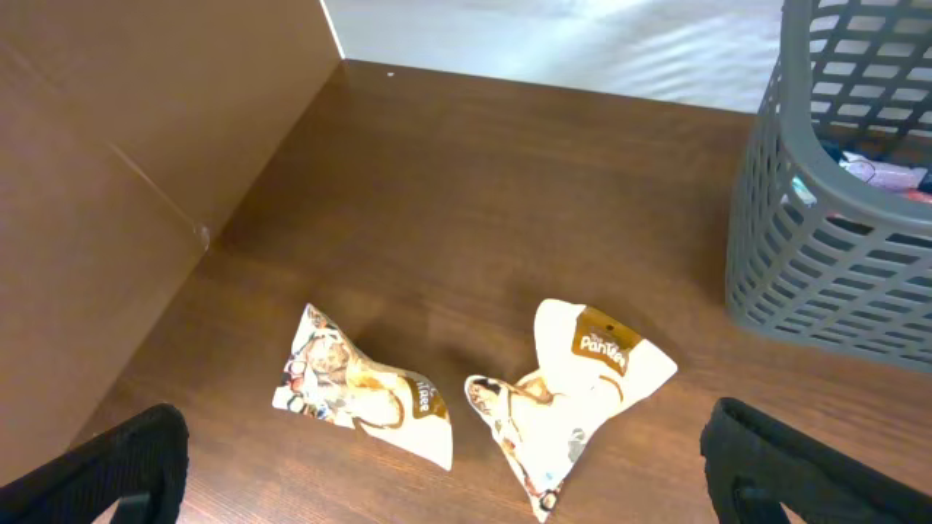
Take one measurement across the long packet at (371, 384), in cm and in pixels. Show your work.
True span ~ 18.1 cm
Opposite edges: (291, 355), (448, 412)
Span in the image = sqrt((448 - 291)**2 + (412 - 355)**2) = 167 px
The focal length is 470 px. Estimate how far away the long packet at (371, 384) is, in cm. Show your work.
Distance = focal length * true span / span in the image = 470 * 18.1 / 167 = 50.9 cm
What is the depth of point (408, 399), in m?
0.474
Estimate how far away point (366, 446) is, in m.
0.504
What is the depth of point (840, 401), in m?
0.468
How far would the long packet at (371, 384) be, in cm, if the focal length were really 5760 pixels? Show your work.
Distance = focal length * true span / span in the image = 5760 * 18.1 / 167 = 624.3 cm
